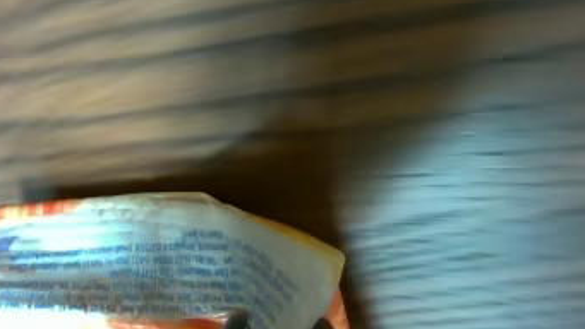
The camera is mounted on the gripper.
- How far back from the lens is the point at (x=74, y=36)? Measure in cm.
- About 9.1 centimeters from the camera.
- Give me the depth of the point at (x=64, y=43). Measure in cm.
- The camera is 9.2 centimeters from the point at (x=64, y=43).
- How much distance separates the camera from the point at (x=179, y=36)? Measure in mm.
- Approximately 88 millimeters.
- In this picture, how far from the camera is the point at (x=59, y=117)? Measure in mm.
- Looks like 103 millimeters.
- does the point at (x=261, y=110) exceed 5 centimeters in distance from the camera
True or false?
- true
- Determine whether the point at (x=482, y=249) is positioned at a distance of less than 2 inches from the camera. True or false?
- false
